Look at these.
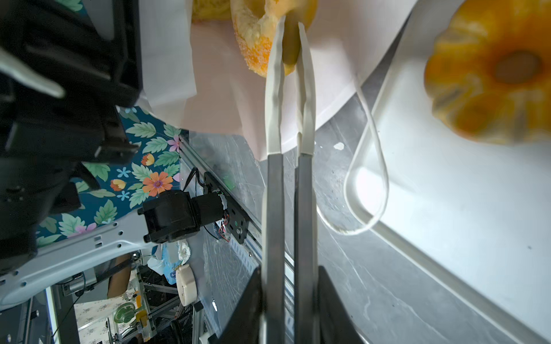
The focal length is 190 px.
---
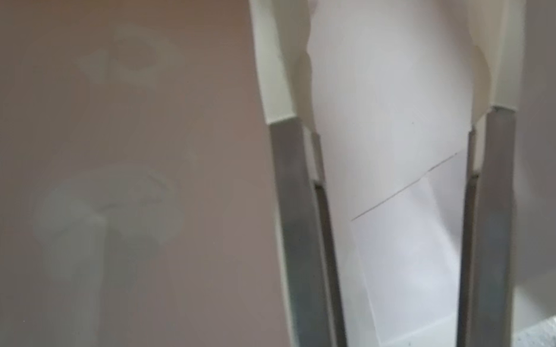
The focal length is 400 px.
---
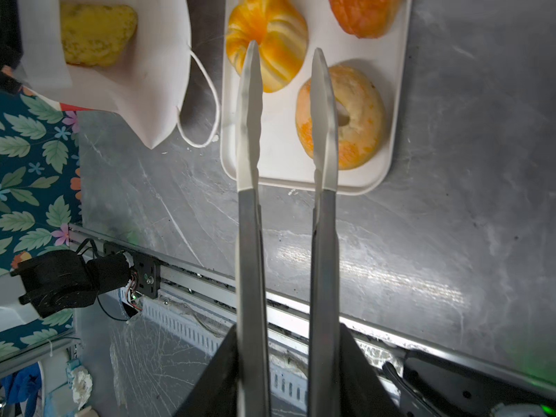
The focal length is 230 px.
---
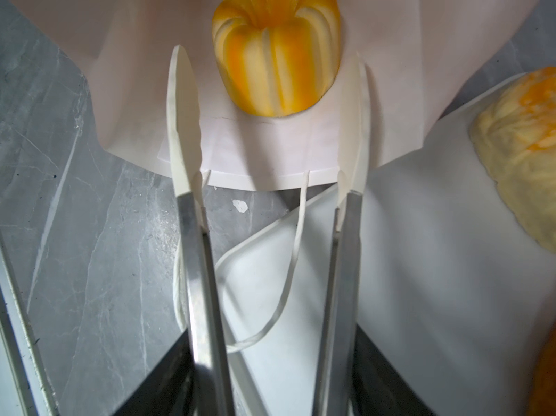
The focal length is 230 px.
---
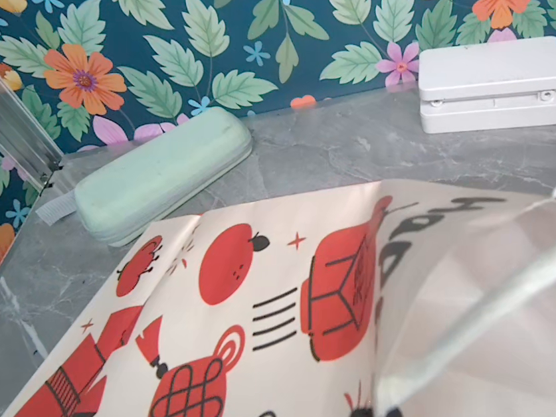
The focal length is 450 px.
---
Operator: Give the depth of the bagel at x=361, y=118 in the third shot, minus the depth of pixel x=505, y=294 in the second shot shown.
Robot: 12.7cm
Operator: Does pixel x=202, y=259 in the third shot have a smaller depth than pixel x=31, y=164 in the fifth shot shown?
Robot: yes
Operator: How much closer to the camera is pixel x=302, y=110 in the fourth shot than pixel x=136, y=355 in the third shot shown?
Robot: 35.5cm
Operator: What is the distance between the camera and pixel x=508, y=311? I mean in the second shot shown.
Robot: roughly 7.4cm
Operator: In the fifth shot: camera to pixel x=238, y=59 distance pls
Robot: roughly 54.0cm
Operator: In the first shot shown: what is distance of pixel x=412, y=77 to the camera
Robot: roughly 16.5cm
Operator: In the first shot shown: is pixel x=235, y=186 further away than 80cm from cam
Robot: no
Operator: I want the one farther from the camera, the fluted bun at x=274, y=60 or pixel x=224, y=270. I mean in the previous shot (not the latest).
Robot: pixel x=224, y=270
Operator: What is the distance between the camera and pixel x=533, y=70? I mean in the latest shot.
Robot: roughly 36.6cm
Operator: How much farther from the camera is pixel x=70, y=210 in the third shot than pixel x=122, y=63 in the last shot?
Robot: 11.1cm
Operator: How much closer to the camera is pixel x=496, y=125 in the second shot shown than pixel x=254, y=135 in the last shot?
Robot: 44.4cm
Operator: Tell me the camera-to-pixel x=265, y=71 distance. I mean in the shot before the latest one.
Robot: roughly 13.2cm
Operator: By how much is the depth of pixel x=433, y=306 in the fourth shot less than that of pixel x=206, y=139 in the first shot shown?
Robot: 33.0cm
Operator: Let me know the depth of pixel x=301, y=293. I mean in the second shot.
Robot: roughly 8.7cm
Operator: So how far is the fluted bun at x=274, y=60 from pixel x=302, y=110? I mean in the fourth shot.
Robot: roughly 3.6cm
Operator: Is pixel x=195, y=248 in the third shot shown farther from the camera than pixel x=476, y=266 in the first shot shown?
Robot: yes
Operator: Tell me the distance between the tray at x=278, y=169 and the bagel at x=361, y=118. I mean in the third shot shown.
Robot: roughly 11.8cm
